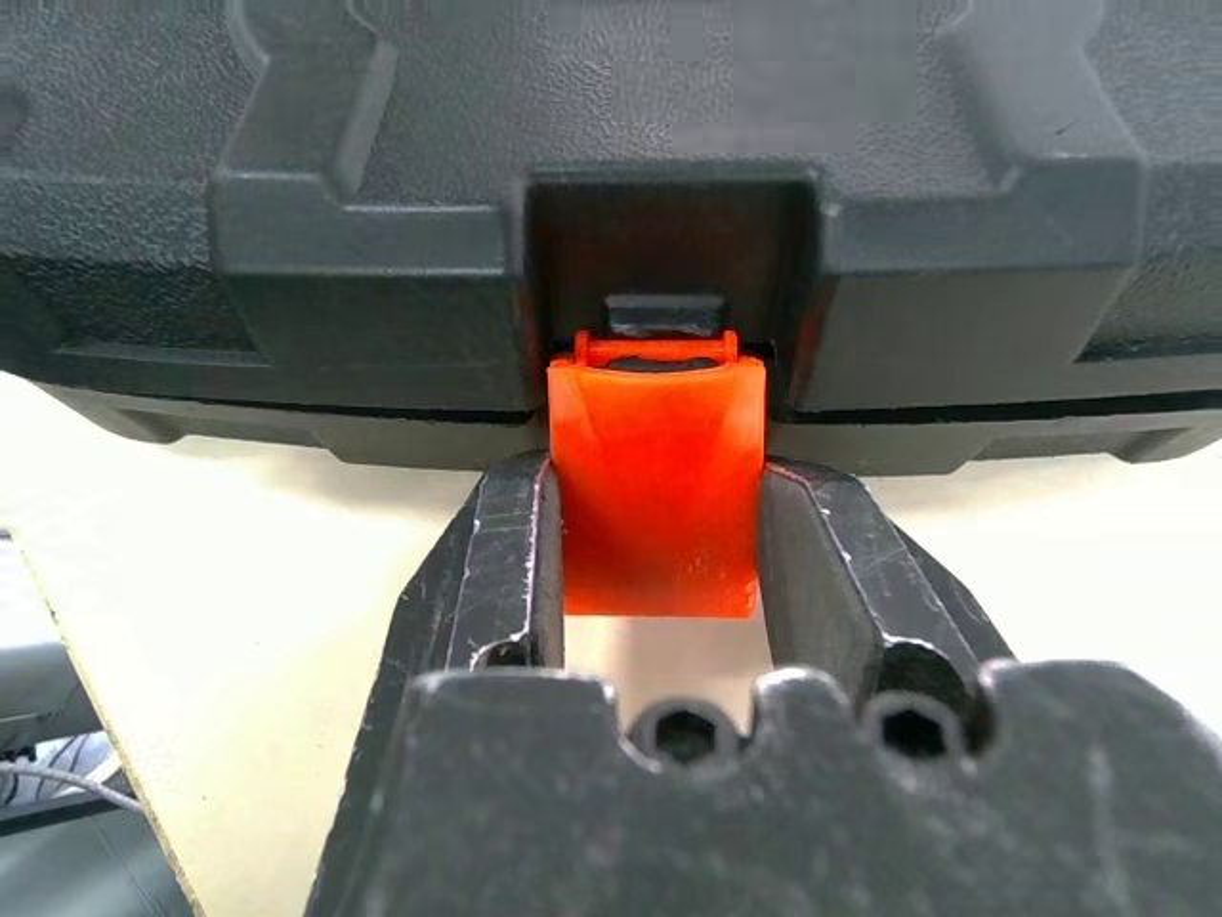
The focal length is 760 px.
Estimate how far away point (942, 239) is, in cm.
8.0
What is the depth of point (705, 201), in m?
0.085
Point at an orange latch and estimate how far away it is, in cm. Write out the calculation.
Location: (655, 419)
Edges: (558, 474), (760, 474)
Size in the image = 760 - 558 = 202 px
Actual size ≈ 2.6 cm
Distance = focal length · actual size / size in the image = 760 · 2.6 / 202 = 9.8 cm
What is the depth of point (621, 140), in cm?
8.7
